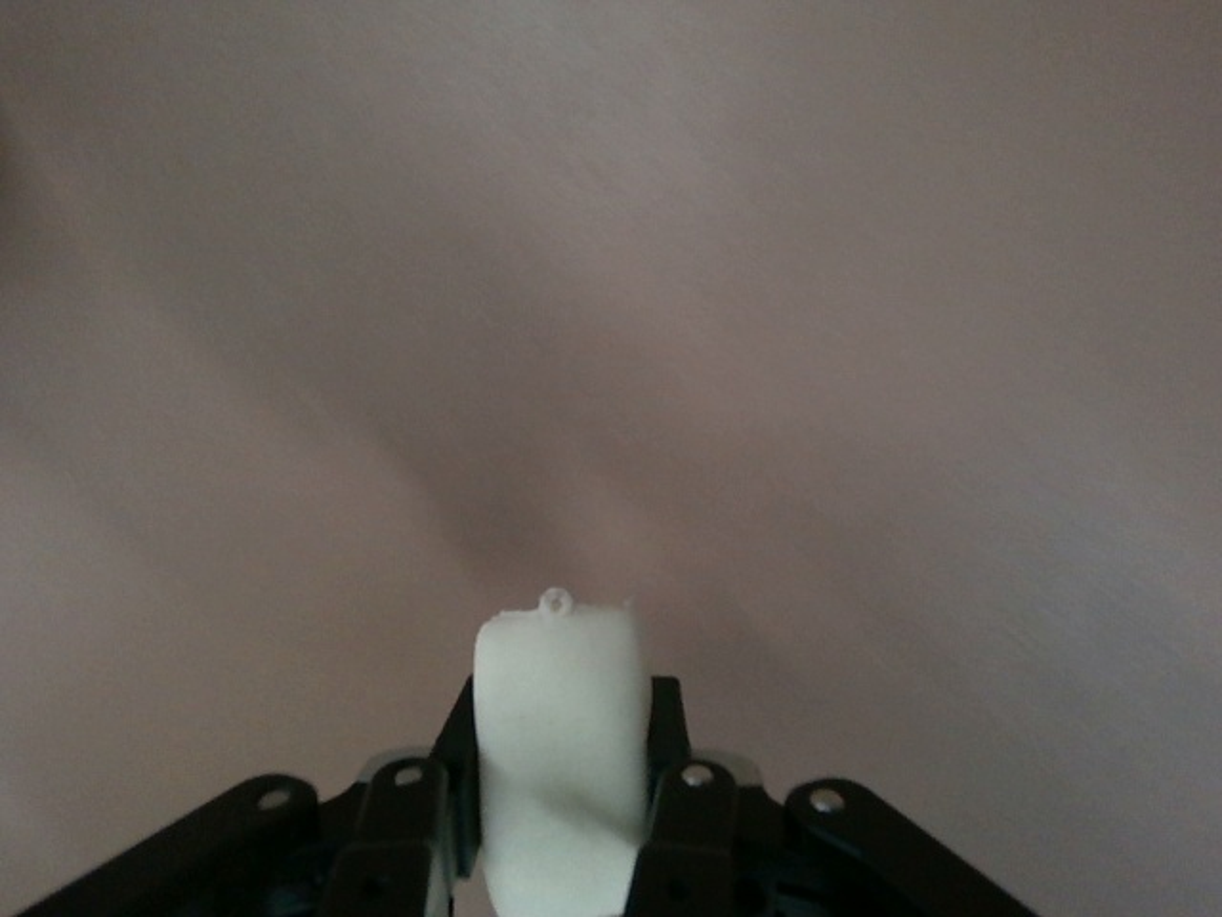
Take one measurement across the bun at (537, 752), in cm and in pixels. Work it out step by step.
Real span ≈ 3.0 cm
Endpoints: (478, 752), (646, 752)
Span in pixels = 646 − 478 = 168 px
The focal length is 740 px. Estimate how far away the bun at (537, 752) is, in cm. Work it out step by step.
Distance from the camera = focal length × real span / span in pixels = 740 × 3.0 / 168 = 13.2 cm
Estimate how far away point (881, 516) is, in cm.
22.2
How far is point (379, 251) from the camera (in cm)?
23.2
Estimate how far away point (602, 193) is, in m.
0.216
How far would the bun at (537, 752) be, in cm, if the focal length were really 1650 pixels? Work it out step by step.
Distance from the camera = focal length × real span / span in pixels = 1650 × 3.0 / 168 = 29.5 cm
